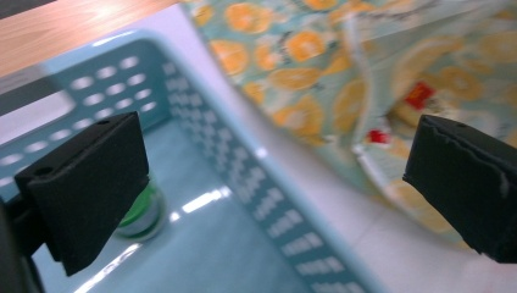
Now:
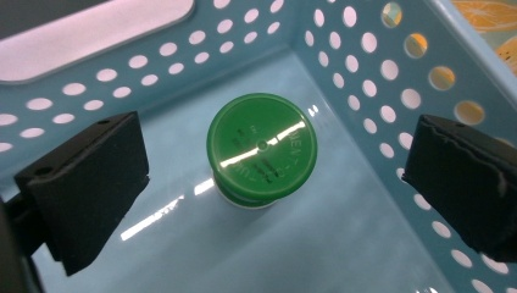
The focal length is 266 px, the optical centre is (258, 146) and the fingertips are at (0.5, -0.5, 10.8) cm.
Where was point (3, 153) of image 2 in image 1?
out of view
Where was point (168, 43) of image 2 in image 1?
[60, 130]
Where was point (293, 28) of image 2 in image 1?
[166, 104]
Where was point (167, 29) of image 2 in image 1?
[56, 122]
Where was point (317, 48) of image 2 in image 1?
[183, 116]
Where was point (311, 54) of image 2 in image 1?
[182, 120]
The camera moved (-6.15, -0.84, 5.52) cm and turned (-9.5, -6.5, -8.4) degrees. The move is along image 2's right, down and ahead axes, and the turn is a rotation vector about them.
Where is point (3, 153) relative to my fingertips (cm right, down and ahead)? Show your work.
In image 1: out of view, so can't triangulate
Depth by eye ~ 12.2 cm
Right of the camera ~ -11.9 cm
Down from the camera ~ 0.3 cm
From the fingertips = (right, down, depth) - fingertips = (-11.9, 0.3, 12.2) - (0.5, -0.5, 10.8) = (-12.4, 0.8, 1.4) cm
Would the fingertips close on that exact spot? no
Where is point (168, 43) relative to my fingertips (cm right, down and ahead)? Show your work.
In image 1: (60, 130)
Lens distortion: small
Without the rotation = (60, 130) rotated by (9.5, 6.5, 8.4) degrees = (105, 62)
Disparity in x = 105 - 168 = -63 px
Pixels from centre = 105 - 258 = -153 px
Depth = (focal length * move right - pixels from centre * move ahead) / disparity = (266 * (-6.15) - (-153) * 5.52) / (-63) = (-1635.9 - (-844.56)) / (-63) = -791.34 / (-63) = 12.6 cm
Right of the camera = (x - centre x) * depth / focal length = (168 - 258) * 12.6 / 266 = -4.3 cm
Down from the camera = (y - centre y) * depth / focal length = (43 - 146) * 12.6 / 266 = -4.9 cm
From the fingertips = (right, down, depth) - fingertips = (-4.3, -4.9, 12.6) - (0.5, -0.5, 10.8) = (-4.8, -4.4, 1.8) cm
Would the fingertips close on that exact spot? no
